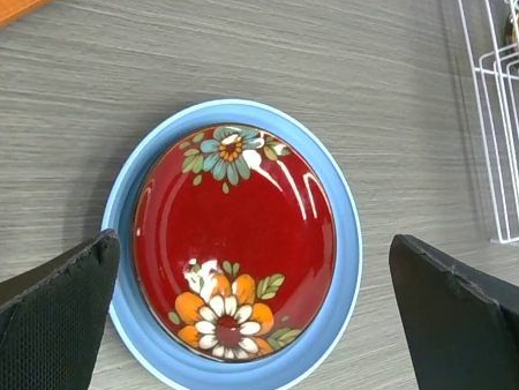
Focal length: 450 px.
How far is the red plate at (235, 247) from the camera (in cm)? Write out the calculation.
True size ≈ 15.4 cm
Edge pixels: (234, 125), (234, 360)
Size in pixels = 360 - 125 = 235 px
Depth = focal length · true size / size in pixels = 450 · 15.4 / 235 = 29.5 cm
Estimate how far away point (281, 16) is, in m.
0.38
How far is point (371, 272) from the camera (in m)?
0.39
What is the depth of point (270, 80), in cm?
36.6
